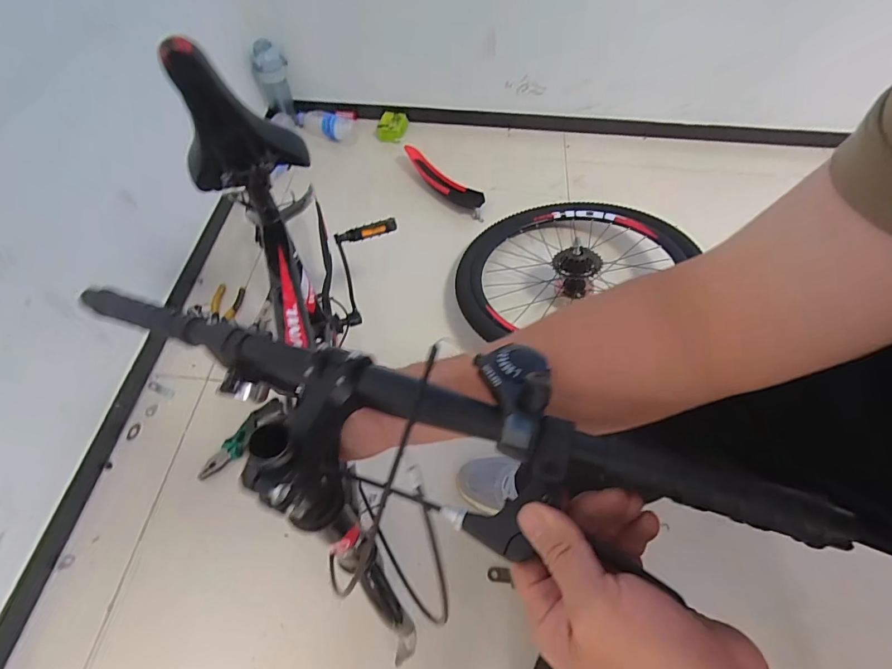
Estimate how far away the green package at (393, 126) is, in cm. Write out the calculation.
Endpoints: (376, 126), (407, 126)
True size ≈ 9.6 cm
Size in pixels = 407 − 376 = 31 px
Focal length ≈ 420 px
Distance = focal length × true size ÷ size in pixels = 420 × 9.6 ÷ 31 = 130.1 cm
